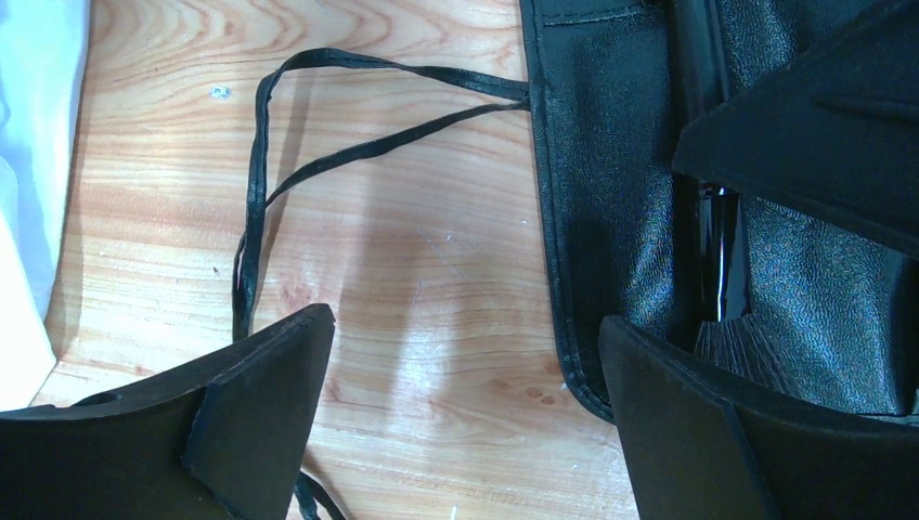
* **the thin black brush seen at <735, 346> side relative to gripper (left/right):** Right.
